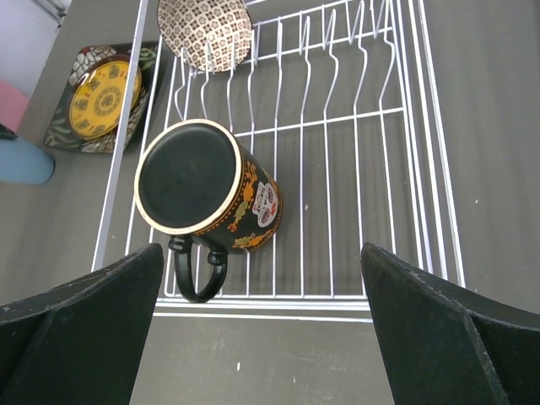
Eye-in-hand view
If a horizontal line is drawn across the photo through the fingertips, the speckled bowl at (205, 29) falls above it.
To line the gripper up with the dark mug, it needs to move 4.6 cm to the left.
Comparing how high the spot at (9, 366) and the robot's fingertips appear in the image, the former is lower.
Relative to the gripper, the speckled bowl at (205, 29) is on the left.
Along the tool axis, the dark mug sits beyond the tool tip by 9.9 cm.
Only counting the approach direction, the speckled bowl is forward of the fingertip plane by 36.0 cm.
